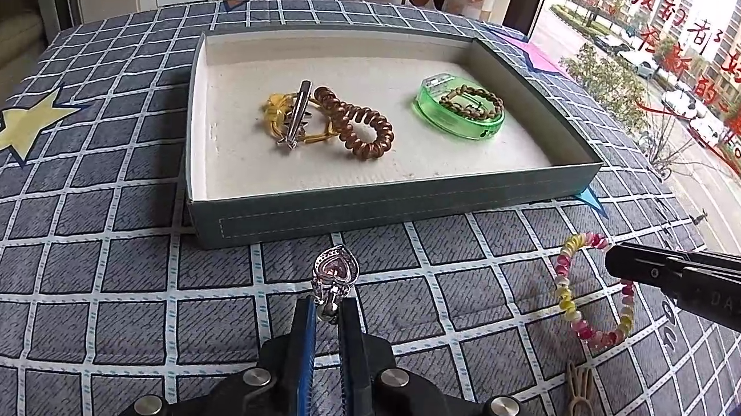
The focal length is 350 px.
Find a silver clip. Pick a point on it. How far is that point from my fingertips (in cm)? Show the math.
Where the fingertips would meet: pixel (326, 310), depth ~ 13.1 cm
Silver clip: pixel (334, 272), depth ~ 13.8 cm
Forward = object depth - fingertip depth = 13.8 - 13.1 = 0.7 cm
Right of the fingertips ~ 0.3 cm
Down from the fingertips ~ -1.4 cm
Distance = sqrt(forward**2 + right**2 + down**2) = sqrt(0.7**2 + 0.3**2 + (-1.4)**2) = 1.6 cm
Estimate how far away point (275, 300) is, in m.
0.160
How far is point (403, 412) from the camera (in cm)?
6.5
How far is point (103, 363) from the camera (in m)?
0.127
